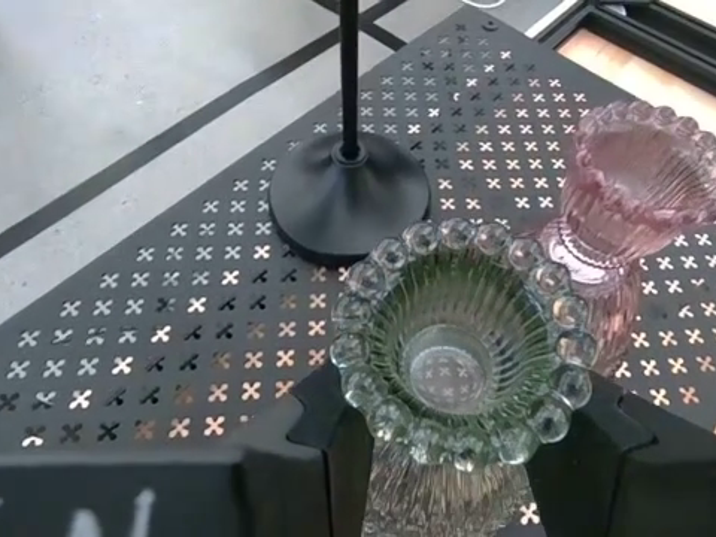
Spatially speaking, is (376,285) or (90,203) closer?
(376,285)

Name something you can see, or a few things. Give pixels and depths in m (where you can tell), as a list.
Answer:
- pink glass cup (636, 188)
- greenish glass cup (451, 351)
- black candlestick (345, 209): 0.188 m

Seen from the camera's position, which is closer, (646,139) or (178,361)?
(646,139)

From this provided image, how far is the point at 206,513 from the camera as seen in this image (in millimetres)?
37

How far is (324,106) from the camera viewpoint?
0.24m

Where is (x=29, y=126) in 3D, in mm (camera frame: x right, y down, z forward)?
(-973, -423, 1520)

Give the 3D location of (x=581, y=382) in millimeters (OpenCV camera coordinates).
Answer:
(32, 16, 66)

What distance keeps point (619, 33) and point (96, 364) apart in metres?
0.55

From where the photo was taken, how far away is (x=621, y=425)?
6.1 cm

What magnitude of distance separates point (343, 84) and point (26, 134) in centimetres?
168.8

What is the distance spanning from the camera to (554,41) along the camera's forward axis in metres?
0.47

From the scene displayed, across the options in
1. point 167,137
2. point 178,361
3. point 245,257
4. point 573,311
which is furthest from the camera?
point 167,137

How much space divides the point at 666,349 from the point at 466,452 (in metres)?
0.15

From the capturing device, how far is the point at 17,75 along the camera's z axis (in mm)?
1629

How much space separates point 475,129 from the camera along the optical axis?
0.23m

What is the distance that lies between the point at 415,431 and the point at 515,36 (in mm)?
270

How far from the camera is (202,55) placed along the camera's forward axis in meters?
1.75

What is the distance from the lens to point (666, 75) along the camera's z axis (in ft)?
1.51
